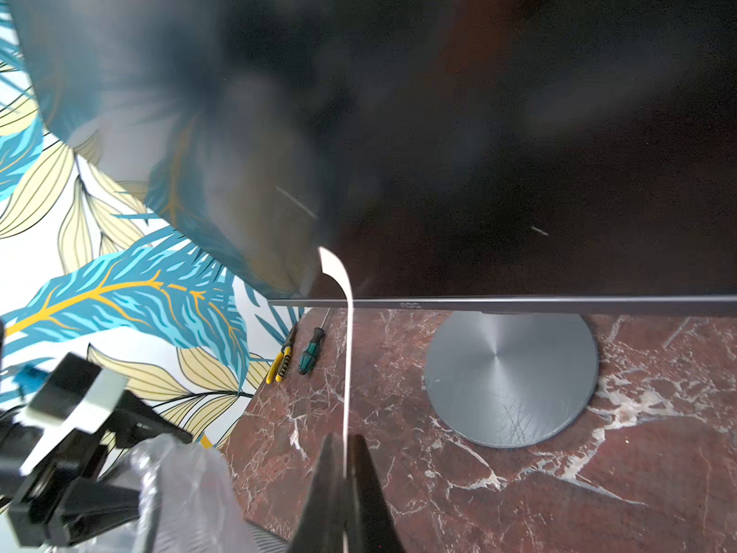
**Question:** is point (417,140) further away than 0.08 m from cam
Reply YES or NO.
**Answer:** YES

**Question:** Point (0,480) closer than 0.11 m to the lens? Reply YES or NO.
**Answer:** NO

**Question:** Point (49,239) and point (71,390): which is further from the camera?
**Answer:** Point (49,239)

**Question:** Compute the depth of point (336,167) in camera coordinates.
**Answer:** 0.193 m

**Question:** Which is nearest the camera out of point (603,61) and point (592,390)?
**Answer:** Point (603,61)

